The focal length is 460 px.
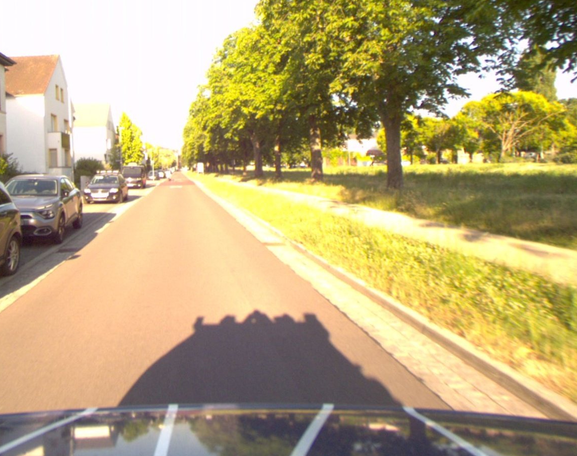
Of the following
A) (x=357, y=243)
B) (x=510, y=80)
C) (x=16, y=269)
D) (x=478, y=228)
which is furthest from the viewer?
(x=510, y=80)

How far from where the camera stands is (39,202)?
363 inches

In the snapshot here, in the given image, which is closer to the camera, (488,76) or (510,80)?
(510,80)

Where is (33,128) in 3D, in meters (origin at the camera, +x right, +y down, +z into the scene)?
(-19.23, -7.35, 30.50)

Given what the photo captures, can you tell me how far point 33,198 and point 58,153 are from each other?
85.7 ft

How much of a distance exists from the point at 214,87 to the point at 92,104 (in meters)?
28.2

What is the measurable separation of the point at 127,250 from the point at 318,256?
3.99 metres

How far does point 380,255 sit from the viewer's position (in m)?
7.53

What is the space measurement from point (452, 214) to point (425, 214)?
720 millimetres

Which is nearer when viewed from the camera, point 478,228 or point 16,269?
point 16,269

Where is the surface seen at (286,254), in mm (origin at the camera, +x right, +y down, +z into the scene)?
(-186, 496, 9142)

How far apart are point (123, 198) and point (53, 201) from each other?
1141cm

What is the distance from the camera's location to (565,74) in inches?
392

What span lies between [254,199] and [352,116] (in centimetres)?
1294

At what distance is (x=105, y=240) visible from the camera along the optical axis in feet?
34.7

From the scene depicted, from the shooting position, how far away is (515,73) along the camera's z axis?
601 inches

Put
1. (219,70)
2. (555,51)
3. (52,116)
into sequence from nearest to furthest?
(555,51), (52,116), (219,70)

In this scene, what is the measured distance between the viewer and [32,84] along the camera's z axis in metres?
31.1

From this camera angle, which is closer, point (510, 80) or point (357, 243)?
point (357, 243)

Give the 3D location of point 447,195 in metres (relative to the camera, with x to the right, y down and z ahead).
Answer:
(4.50, -1.08, 15.62)

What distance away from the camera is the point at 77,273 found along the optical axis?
730 cm

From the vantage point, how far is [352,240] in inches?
349

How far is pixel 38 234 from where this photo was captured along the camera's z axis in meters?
8.63
